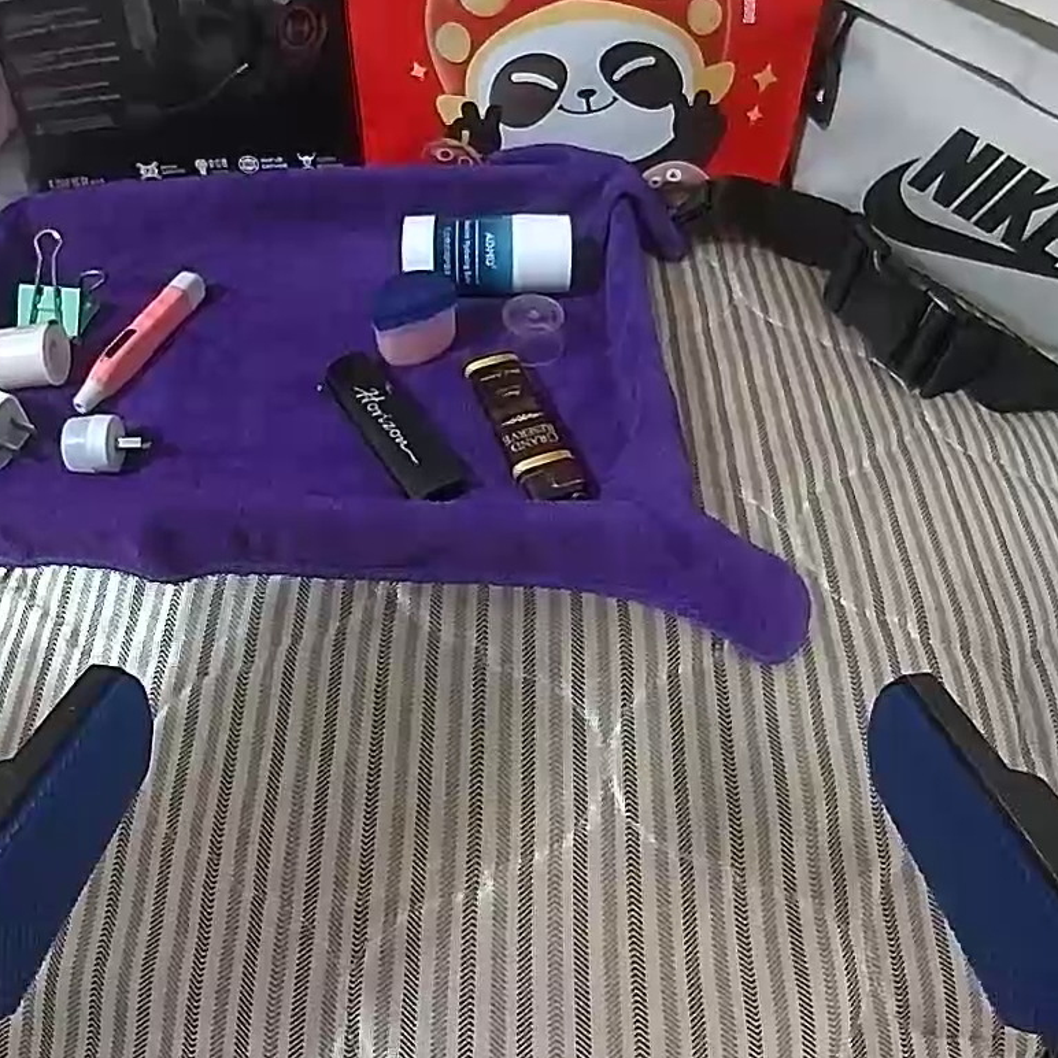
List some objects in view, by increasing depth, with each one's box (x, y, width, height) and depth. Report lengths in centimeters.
1. brown snack bar: [465, 352, 130, 148], 30.8 cm
2. small blue-lidded jar: [373, 271, 86, 96], 33.1 cm
3. pink pen: [74, 271, 132, 143], 34.5 cm
4. white blue tube: [400, 214, 173, 82], 35.9 cm
5. green binder clip: [16, 227, 90, 113], 36.3 cm

